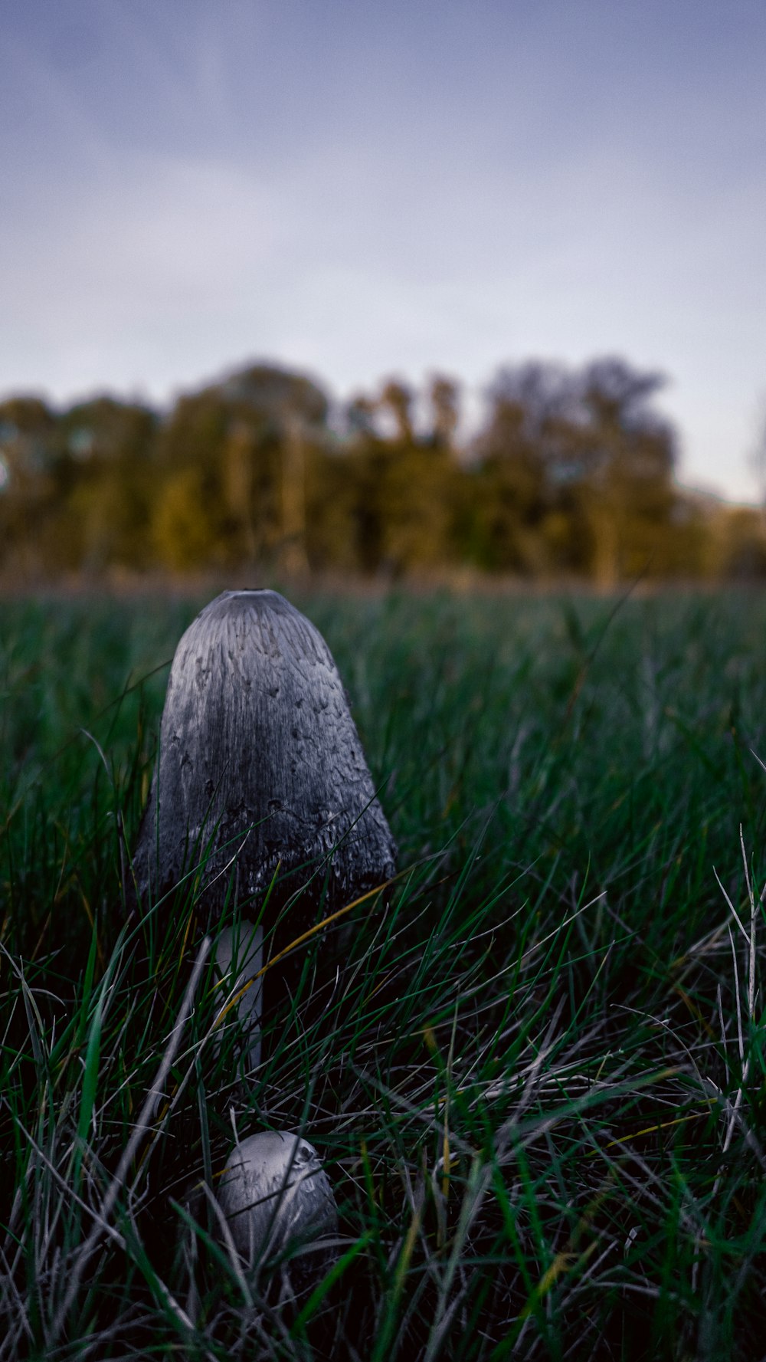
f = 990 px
How far does the mushroom at column 259, row 769 lie from the point of view of this shot?
Answer: Estimated at 21.2cm.
